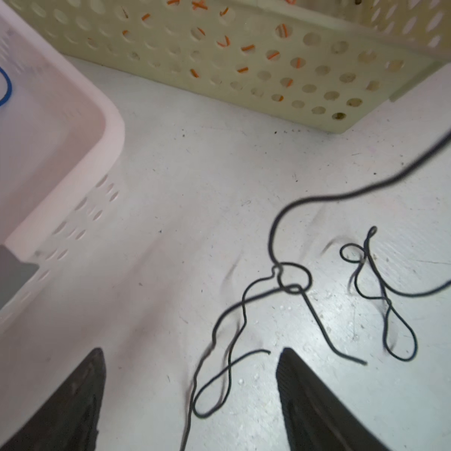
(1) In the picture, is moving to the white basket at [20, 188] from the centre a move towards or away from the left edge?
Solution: towards
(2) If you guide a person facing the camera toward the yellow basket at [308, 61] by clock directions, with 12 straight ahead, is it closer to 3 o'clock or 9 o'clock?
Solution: 9 o'clock
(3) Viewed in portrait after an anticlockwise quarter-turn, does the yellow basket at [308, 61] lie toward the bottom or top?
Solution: top
